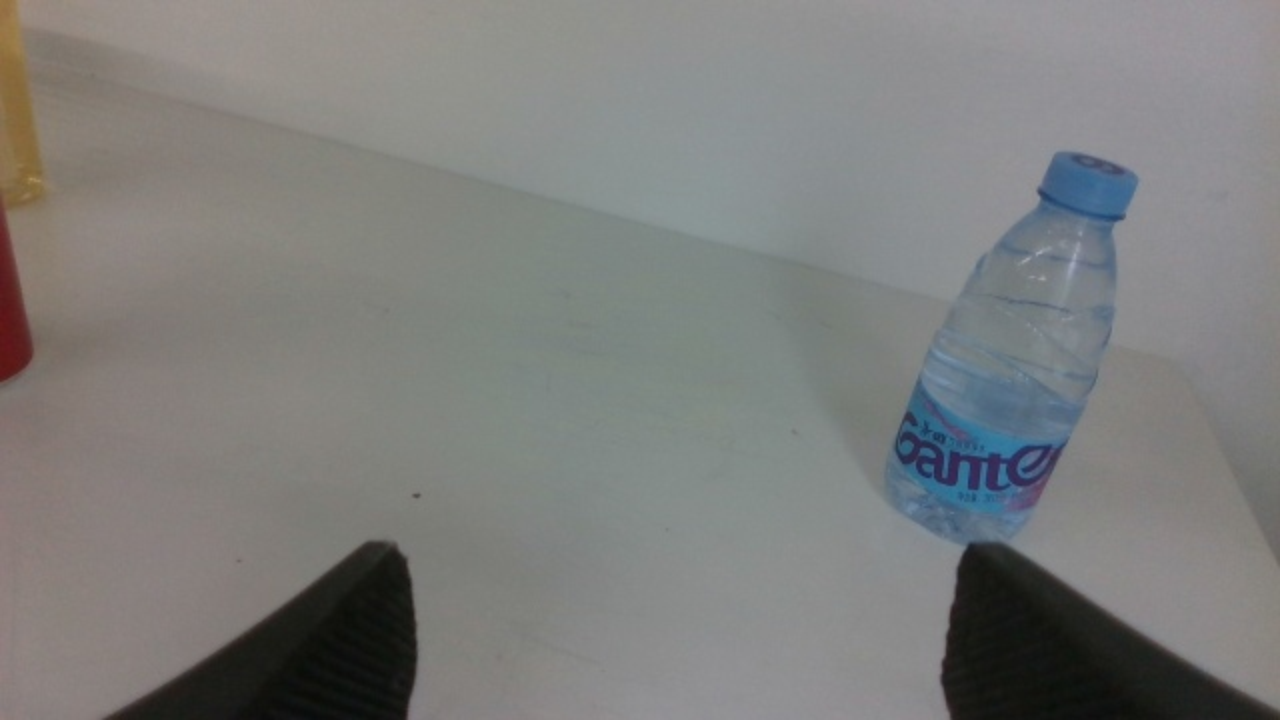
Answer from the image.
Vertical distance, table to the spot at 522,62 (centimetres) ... 9.0
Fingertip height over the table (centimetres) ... 16.4
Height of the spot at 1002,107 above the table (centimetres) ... 13.2
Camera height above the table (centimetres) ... 25.0
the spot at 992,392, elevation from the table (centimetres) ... 7.9
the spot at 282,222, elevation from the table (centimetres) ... 0.0
